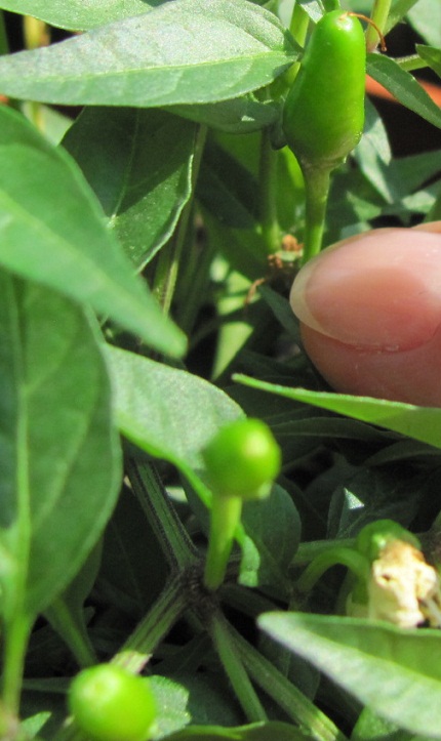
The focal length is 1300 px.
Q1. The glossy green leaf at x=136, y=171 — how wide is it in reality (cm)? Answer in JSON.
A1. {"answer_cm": 1.8}

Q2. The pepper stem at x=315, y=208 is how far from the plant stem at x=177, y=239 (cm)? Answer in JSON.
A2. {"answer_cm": 1.9}

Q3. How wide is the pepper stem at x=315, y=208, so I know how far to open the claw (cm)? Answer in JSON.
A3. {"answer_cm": 0.3}

